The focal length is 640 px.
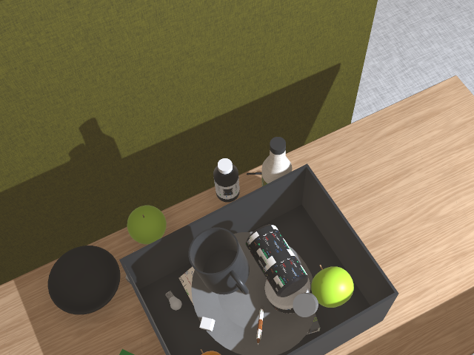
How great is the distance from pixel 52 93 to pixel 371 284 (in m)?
0.81

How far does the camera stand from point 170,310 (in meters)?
1.28

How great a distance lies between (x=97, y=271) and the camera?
4.342 ft

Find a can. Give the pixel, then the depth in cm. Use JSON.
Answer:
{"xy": [276, 260], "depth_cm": 113.4}

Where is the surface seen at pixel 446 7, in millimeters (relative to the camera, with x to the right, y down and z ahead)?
(866, -707, 2643)

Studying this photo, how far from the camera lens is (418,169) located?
1.41 metres

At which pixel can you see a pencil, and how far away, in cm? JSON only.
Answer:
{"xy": [260, 324], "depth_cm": 116.2}

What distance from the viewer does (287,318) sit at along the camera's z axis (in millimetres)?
1200

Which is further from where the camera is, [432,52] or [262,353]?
[432,52]

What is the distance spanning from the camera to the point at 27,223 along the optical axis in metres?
1.83

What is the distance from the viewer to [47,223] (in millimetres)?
1877

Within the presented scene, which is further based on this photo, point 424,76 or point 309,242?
point 424,76

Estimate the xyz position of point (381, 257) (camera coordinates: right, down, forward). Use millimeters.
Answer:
(298, 165, 1320)

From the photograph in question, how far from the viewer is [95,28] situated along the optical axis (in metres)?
1.34

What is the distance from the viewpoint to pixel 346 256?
1.26 m

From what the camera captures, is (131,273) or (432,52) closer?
(131,273)

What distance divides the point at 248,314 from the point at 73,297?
1.217 ft

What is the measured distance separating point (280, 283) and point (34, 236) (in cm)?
103.5

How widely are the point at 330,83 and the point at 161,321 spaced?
1.02 meters
